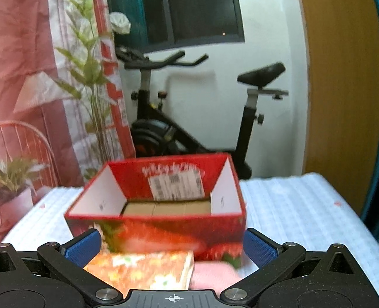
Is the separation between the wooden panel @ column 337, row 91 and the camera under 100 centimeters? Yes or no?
Yes.
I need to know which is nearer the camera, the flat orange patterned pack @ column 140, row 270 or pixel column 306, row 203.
flat orange patterned pack @ column 140, row 270
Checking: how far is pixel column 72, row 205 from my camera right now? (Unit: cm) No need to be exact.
36
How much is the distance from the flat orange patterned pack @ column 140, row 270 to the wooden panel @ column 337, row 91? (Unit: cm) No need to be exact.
74
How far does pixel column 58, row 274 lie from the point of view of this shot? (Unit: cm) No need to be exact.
6
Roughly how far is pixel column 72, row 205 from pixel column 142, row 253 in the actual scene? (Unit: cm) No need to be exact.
16
